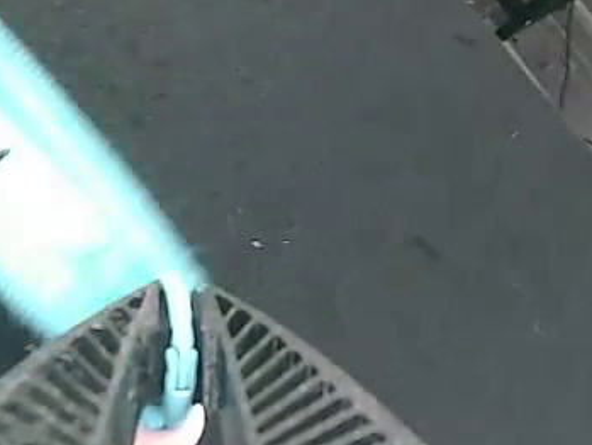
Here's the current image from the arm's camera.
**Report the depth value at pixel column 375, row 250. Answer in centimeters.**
38.9 cm

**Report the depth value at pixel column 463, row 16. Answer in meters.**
0.450 m

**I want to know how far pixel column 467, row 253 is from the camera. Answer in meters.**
0.408 m

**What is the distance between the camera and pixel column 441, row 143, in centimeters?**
42.1 cm

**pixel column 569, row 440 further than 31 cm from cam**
Yep

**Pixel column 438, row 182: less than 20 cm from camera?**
Nope

